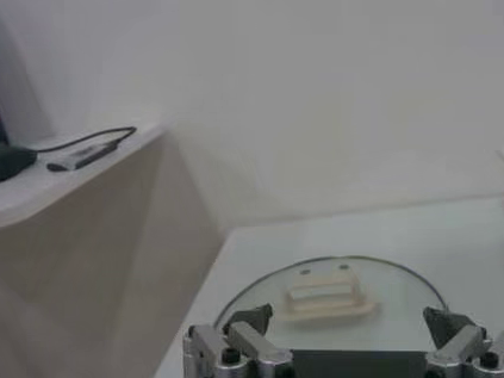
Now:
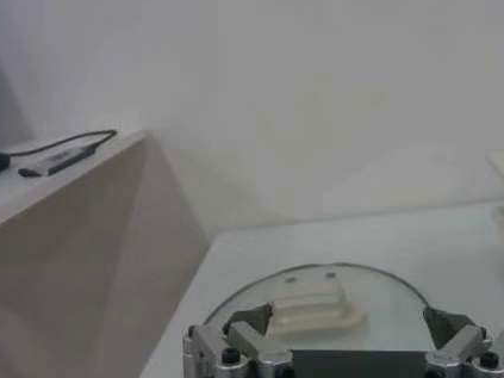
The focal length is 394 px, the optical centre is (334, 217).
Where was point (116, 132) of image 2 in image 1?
[135, 129]
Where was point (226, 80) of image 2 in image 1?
[242, 78]
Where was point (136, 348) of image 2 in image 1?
[152, 340]
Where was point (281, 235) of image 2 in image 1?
[294, 229]
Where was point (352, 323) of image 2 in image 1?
[365, 311]
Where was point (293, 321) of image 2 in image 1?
[308, 309]
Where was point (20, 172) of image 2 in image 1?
[48, 166]
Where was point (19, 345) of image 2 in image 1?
[40, 336]
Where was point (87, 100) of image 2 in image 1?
[107, 98]
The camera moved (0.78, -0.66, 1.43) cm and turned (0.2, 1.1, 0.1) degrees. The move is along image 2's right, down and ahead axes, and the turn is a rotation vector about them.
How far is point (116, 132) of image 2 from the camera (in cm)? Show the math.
Same point in image 1: (135, 129)
Lens distortion: small
With the camera's turn undone = (135, 129) rotated by (-0.2, -1.1, -0.1) degrees = (125, 130)
Shift in x = 125 − 116 = 9 px, too small to triangulate
Depth by eye ≈ 56.6 cm
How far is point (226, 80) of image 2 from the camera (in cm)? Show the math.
Same point in image 1: (242, 78)
Lens distortion: small
With the camera's turn undone = (242, 78) rotated by (-0.2, -1.1, -0.1) degrees = (234, 79)
Shift in x = 234 − 226 = 8 px, too small to triangulate
Depth by eye ≈ 60.3 cm
